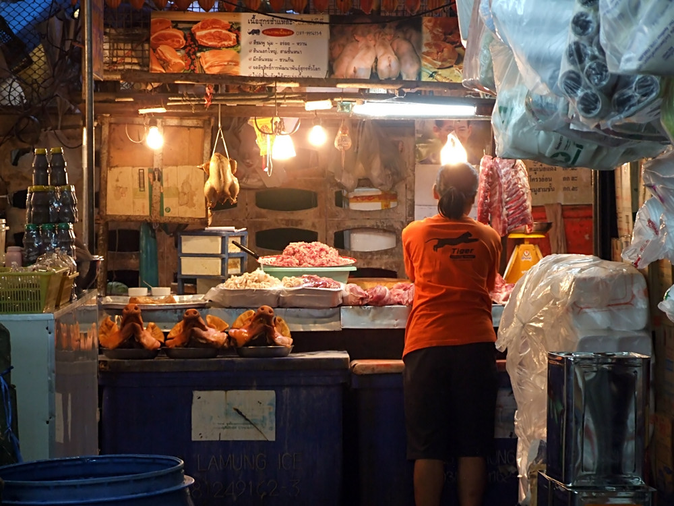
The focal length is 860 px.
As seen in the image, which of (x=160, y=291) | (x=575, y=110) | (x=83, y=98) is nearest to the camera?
(x=575, y=110)

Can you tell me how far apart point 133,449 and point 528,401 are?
110 inches

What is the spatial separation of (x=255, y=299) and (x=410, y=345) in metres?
1.50

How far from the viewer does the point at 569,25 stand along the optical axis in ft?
5.76

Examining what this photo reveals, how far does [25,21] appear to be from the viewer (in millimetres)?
10047

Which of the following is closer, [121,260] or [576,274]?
[576,274]

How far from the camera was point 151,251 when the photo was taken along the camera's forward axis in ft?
36.1

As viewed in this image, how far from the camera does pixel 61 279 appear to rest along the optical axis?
3707mm

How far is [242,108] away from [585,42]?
8.19 metres

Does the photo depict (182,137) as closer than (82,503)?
No

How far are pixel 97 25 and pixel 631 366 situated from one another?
4603 millimetres

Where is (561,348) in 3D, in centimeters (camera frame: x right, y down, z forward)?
(105, 44, 400)

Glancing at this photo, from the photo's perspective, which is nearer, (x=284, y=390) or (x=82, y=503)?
(x=82, y=503)

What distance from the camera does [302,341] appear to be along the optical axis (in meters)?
6.62

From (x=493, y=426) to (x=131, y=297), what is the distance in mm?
3045

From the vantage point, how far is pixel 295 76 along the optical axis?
8.49 m

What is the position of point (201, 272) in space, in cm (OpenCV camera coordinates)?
(-155, 22, 979)

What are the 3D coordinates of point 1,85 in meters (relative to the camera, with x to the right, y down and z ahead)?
(-4.04, -2.01, 10.30)

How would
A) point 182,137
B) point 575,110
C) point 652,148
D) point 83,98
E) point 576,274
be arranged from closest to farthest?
1. point 575,110
2. point 652,148
3. point 576,274
4. point 83,98
5. point 182,137

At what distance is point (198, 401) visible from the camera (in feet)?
19.0

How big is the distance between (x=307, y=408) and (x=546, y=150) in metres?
3.90

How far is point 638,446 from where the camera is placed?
8.41ft

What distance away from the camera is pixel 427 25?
346 inches
